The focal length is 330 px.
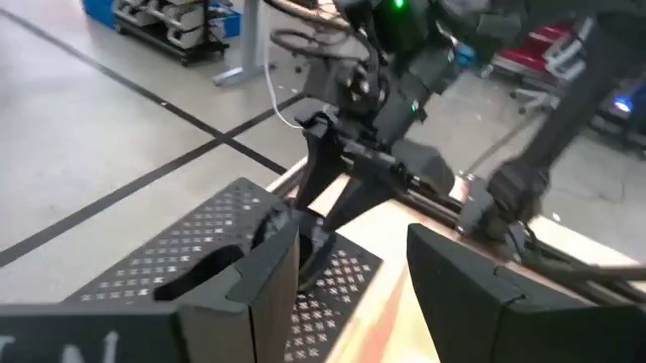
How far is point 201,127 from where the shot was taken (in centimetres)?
214.1

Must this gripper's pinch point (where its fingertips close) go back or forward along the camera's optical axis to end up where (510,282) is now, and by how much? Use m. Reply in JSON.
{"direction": "back", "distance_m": 0.044}

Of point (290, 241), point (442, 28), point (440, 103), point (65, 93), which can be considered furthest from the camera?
point (440, 103)

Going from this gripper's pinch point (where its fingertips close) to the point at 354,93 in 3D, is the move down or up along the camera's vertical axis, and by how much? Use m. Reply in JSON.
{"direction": "up", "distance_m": 0.091}

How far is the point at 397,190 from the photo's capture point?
0.936 feet

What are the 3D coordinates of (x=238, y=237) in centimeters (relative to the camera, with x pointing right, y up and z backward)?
(-9.7, -5.9, -36.5)

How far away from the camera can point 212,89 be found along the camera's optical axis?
8.283ft

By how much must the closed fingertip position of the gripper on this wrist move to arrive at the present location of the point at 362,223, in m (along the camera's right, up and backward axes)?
(0.059, -0.053, -0.495)

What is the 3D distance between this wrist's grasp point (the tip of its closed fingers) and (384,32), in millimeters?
215

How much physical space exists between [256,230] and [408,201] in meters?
0.400

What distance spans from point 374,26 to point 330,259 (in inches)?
9.39

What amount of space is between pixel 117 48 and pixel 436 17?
320.5cm

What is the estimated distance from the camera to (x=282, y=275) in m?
0.080

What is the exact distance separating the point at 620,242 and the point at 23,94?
12.703 ft

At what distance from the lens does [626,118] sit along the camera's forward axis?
3.018 m

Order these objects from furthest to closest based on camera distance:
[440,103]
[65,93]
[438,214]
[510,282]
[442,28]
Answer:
1. [440,103]
2. [65,93]
3. [438,214]
4. [442,28]
5. [510,282]

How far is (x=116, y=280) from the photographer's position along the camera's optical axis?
30.0cm

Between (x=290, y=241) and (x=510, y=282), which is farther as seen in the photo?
(x=290, y=241)

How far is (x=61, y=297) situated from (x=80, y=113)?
131.7 cm

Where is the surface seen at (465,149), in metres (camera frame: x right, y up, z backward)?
(1.113, 0.275, -2.584)

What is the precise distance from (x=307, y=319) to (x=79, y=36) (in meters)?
3.476

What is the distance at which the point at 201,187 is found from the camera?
1746mm

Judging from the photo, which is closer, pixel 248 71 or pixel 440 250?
pixel 440 250

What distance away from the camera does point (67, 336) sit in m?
0.034

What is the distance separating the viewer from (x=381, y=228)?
604mm

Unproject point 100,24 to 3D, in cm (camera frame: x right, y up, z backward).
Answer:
(-207.4, 147.3, -297.5)

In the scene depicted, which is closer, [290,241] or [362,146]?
[290,241]
